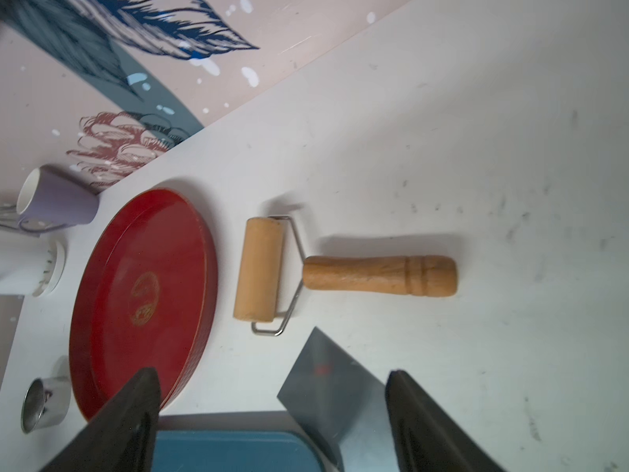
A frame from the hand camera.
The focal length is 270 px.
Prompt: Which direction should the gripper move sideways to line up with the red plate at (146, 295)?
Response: left

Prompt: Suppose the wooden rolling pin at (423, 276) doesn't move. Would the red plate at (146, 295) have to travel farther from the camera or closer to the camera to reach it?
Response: closer

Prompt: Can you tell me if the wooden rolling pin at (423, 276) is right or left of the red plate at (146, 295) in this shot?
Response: right

